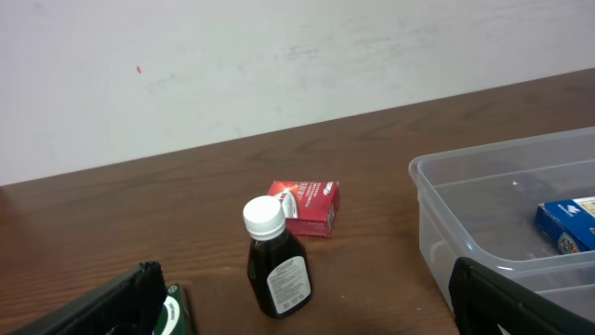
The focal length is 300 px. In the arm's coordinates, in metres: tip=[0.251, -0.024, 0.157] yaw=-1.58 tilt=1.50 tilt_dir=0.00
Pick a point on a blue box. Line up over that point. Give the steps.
Blue box: at (564, 217)
Where the gripper would land: below the picture
Gap right in the picture ≈ 0.222 m
Gap up in the picture ≈ 0.143 m
Picture right, in the arm's axes = (cos(yaw), sin(yaw)) = (cos(-1.58), sin(-1.58)) = (-0.009, -1.000)
Picture up, in the arm's axes = (-sin(yaw), cos(yaw)) = (1.000, -0.009)
Move = gap right × picture right + gap up × picture up = 0.222 × (-0.009, -1.000) + 0.143 × (1.000, -0.009) = (0.141, -0.223) m
Target = tip + move = (0.251, -0.024) + (0.141, -0.223) = (0.392, -0.247) m
Length of the move = √(0.141² + (-0.223)²) = 0.264 m
Lined up before moving (within 0.02 m)? 0.264 ≥ 0.02, so no
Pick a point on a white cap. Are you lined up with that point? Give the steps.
White cap: at (263, 210)
Where the gripper would land: below the picture
Gap right in the picture ≈ -0.034 m
Gap up in the picture ≈ 0.110 m
Picture right, in the arm's axes = (cos(yaw), sin(yaw)) = (cos(-1.58), sin(-1.58)) = (-0.009, -1.000)
Picture up, in the arm's axes = (-sin(yaw), cos(yaw)) = (1.000, -0.009)
Move = gap right × picture right + gap up × picture up = -0.034 × (-0.009, -1.000) + 0.110 × (1.000, -0.009) = (0.110, 0.033) m
Target = tip + move = (0.251, -0.024) + (0.110, 0.033) = (0.361, 0.009) m
Length of the move = √(0.110² + 0.033²) = 0.115 m
Lined up (within 0.02 m)? 0.115 ≥ 0.02, so no
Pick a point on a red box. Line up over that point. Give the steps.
Red box: at (309, 198)
Where the gripper would land: below the picture
Gap right in the picture ≈ -0.007 m
Gap up in the picture ≈ 0.219 m
Picture right, in the arm's axes = (cos(yaw), sin(yaw)) = (cos(-1.58), sin(-1.58)) = (-0.009, -1.000)
Picture up, in the arm's axes = (-sin(yaw), cos(yaw)) = (1.000, -0.009)
Move = gap right × picture right + gap up × picture up = -0.007 × (-0.009, -1.000) + 0.219 × (1.000, -0.009) = (0.219, 0.005) m
Target = tip + move = (0.251, -0.024) + (0.219, 0.005) = (0.470, -0.019) m
Length of the move = √(0.219² + 0.005²) = 0.219 m
Lined up before moving (within 0.02 m)? 0.219 ≥ 0.02, so no
